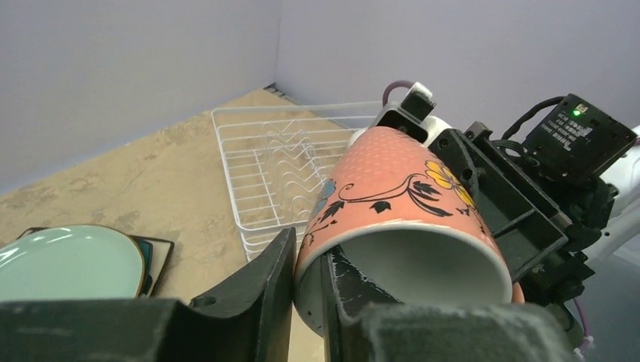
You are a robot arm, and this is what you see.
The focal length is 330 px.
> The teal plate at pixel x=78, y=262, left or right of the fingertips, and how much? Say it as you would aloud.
Left by thirty-two centimetres.
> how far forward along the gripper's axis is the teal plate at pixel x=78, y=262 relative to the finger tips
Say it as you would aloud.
Thirteen centimetres.
